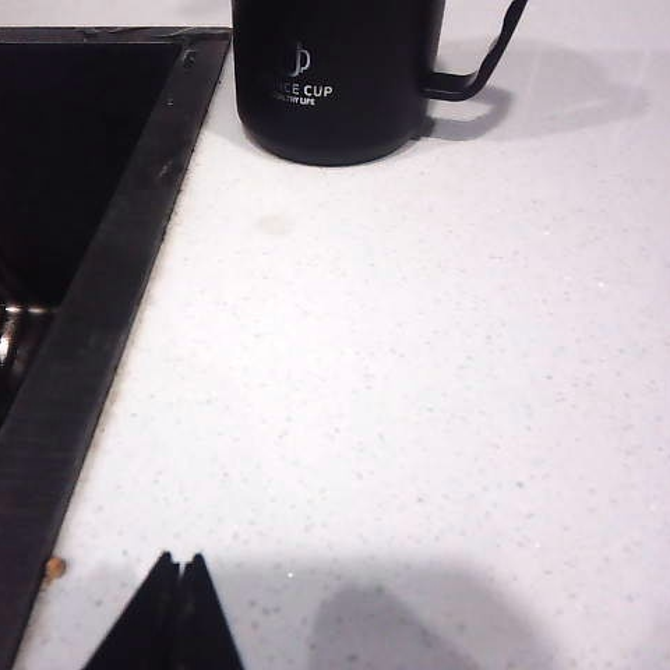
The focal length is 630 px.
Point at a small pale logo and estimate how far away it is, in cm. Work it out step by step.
Pixel: (302, 91)
Opposite edges: (282, 62), (313, 107)
Apparent size = sqrt((313 - 282)^2 + (107 - 62)^2) = 55 px
Real size: about 2.0 cm
Distance from the camera = focal length * real size / apparent size = 630 * 2.0 / 55 = 22.9 cm
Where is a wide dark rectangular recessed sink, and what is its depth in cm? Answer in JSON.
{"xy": [81, 363], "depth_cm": 18.6}
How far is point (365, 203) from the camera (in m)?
0.25
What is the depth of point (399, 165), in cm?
26.4
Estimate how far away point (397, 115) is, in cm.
25.5
